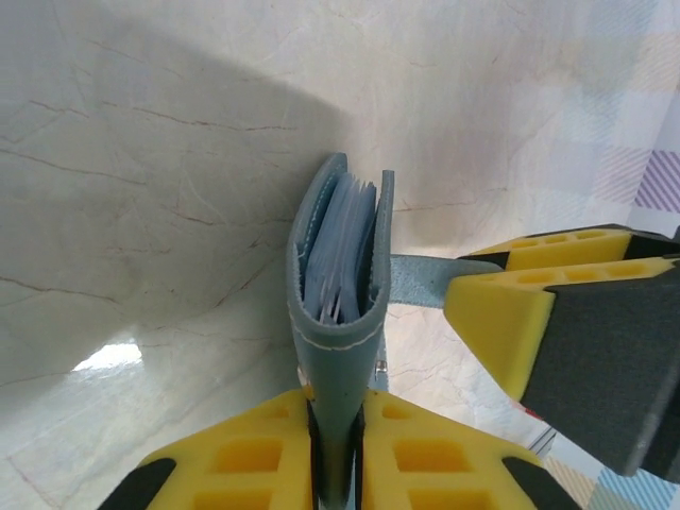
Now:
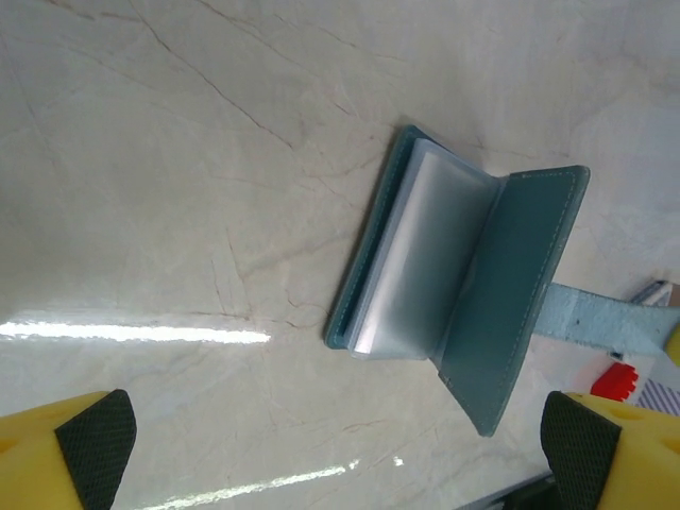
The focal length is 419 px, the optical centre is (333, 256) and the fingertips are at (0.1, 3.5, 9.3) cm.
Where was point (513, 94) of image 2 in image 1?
[445, 135]
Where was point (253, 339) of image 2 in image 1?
out of view
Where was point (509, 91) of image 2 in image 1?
[440, 134]
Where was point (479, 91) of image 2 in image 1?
[404, 140]
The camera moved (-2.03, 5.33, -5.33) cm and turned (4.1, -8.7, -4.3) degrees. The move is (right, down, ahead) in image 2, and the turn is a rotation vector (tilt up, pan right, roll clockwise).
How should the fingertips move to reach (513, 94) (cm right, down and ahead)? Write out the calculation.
In image 1: (445, 135)
Lens distortion: small
With the camera's turn undone = (445, 135) rotated by (-4.1, 8.7, 4.3) degrees = (522, 173)
Parallax in y = 173 - 94 = 79 px
Pixels from centre = 173 - 256 = -83 px
Depth = (focal length × move down - pixels from centre × move ahead) / parallax = (419 × 5.33 - (-83) × (-5.33)) / 79 = (2233.27 - 442.39) / 79 = 1790.88 / 79 = 22.7 cm
Right of the camera ≈ 9.9 cm
Down from the camera ≈ -8.9 cm
From the fingertips = (right, down, depth) - fingertips = (9.9, -8.9, 22.7) - (0.1, 3.5, 9.3) = (9.8, -12.4, 13.4) cm
Between the fingers? no
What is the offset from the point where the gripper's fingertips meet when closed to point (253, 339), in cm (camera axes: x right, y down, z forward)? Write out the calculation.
In image 1: out of view, so can't triangulate
Estimated depth ≈ 16.8 cm
Right of the camera = (x - centre x) × depth / focal length = (253 - 333) × 16.8 / 419 = -3.2 cm
Down from the camera = (y - centre y) × depth / focal length = (339 - 256) × 16.8 / 419 = 3.3 cm
From the fingertips = (right, down, depth) - fingertips = (-3.2, 3.3, 16.8) - (0.1, 3.5, 9.3) = (-3.3, -0.2, 7.5) cm
Between the fingers? no
